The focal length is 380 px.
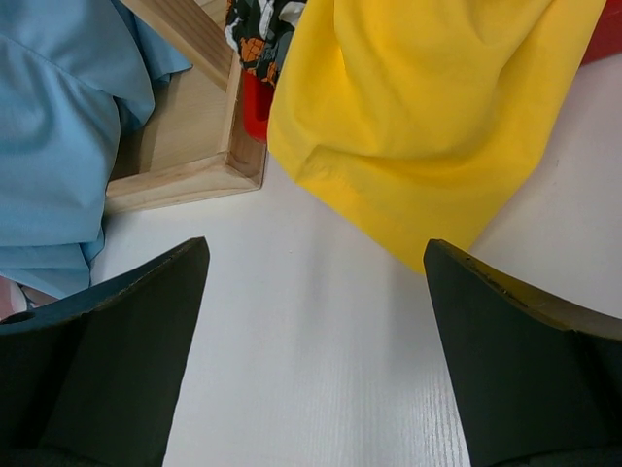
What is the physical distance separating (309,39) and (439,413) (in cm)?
25.0

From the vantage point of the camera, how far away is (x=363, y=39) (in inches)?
8.35

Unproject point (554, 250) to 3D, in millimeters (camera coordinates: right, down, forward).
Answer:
(148, 14, 225)

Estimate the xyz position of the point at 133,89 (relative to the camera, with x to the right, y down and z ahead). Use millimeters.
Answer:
(-214, -166, 454)

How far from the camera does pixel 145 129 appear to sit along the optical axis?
50.0cm

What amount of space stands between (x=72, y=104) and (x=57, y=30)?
0.069 m

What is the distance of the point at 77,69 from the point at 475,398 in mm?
463

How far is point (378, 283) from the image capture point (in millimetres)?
281

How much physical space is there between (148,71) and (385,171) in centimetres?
40.8

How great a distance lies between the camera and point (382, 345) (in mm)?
265

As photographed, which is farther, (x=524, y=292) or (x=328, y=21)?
(x=328, y=21)

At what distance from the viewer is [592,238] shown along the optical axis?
0.217 meters

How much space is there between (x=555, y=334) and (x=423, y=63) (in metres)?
0.178

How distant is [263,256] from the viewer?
0.352 m

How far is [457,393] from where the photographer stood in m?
0.117

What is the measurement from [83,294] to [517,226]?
24.2cm

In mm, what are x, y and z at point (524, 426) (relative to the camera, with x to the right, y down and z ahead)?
(46, 43, 79)

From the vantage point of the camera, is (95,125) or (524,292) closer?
(524,292)

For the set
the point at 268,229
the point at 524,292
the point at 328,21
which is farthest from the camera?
the point at 268,229

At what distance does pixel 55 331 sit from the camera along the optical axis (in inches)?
2.57

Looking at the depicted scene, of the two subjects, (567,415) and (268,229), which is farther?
(268,229)

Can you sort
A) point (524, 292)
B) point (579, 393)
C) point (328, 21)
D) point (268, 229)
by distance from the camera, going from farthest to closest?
point (268, 229) → point (328, 21) → point (524, 292) → point (579, 393)

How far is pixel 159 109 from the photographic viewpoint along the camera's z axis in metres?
0.499
